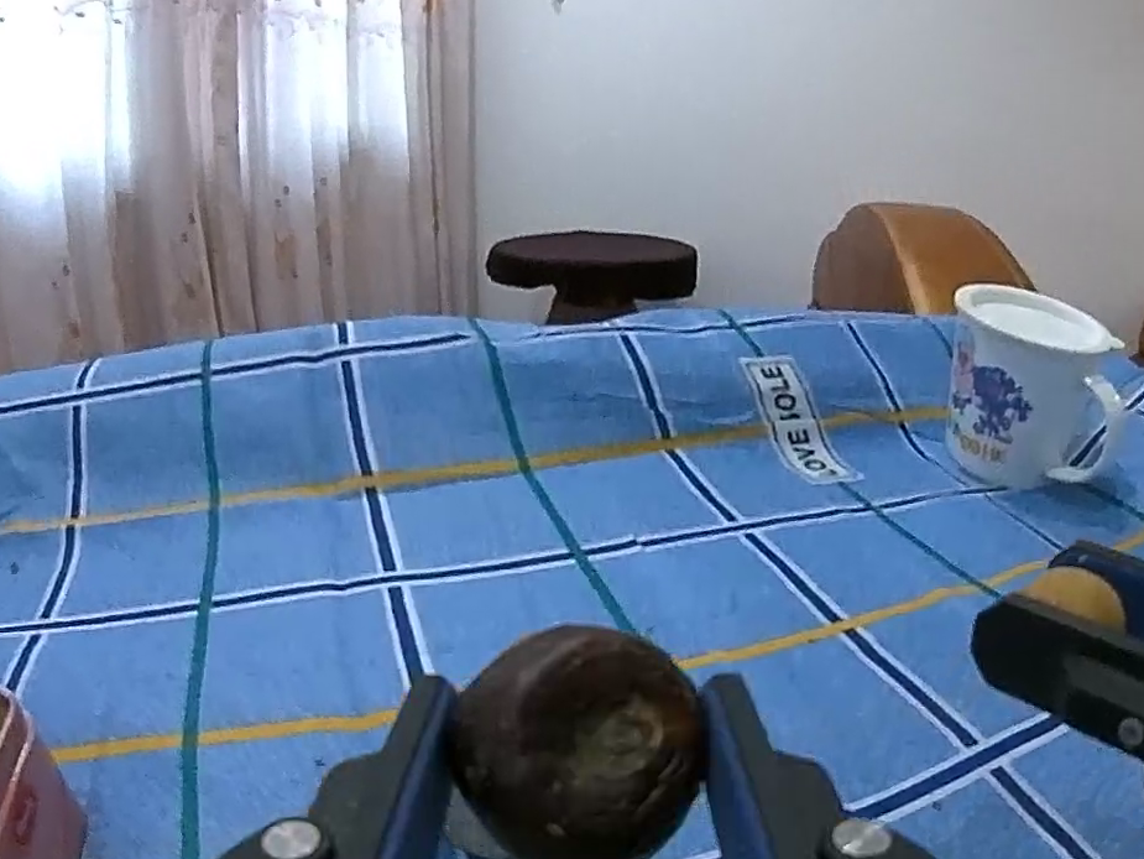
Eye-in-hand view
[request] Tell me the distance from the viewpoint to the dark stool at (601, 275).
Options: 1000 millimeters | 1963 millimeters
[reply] 1963 millimeters
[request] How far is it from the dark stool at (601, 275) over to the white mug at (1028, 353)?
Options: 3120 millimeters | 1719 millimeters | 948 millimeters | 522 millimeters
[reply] 1719 millimeters
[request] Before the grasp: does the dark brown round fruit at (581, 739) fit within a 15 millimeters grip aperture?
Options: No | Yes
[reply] No
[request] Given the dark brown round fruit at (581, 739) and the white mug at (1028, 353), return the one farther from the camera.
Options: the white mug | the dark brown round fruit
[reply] the white mug
